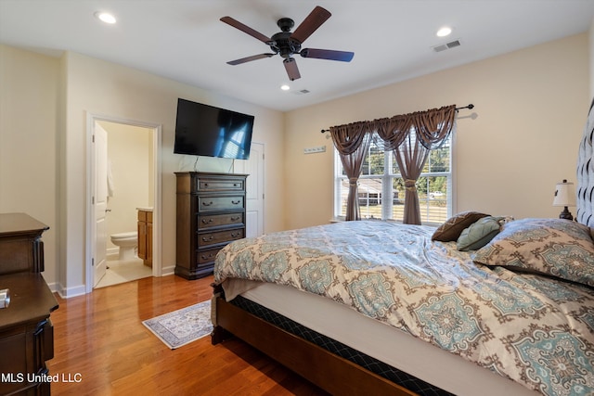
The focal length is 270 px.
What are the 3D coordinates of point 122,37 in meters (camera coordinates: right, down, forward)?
(-1.78, -1.64, 2.77)

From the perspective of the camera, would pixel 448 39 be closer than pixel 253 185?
Yes

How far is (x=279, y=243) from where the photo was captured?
193 cm

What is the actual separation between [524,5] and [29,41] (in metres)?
4.76

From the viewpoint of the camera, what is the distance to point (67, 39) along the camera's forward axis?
2.80 m

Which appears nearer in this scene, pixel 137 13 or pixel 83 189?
pixel 137 13

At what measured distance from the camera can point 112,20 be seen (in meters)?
2.49

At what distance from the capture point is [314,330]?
1547mm

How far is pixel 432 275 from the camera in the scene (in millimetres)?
1316

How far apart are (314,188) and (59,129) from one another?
366cm

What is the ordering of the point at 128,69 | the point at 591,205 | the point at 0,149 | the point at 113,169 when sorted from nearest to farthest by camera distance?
the point at 591,205 < the point at 0,149 < the point at 128,69 < the point at 113,169

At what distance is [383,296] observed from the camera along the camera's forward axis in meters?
1.25

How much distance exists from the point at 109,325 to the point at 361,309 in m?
2.38

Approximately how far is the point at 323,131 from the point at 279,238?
3.07 metres

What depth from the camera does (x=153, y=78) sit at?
12.2ft

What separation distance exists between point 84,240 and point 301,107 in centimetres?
392

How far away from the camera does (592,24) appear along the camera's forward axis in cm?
245

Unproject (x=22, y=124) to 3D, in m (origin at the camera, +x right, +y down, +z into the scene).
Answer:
(-3.08, -0.82, 3.03)

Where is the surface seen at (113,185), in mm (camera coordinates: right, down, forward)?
(-3349, -237, 4938)

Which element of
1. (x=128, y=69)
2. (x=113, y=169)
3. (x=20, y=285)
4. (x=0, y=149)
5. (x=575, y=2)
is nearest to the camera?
(x=20, y=285)

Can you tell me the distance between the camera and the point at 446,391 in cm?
109

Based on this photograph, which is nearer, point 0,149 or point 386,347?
point 386,347

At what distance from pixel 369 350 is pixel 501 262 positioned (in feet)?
2.65
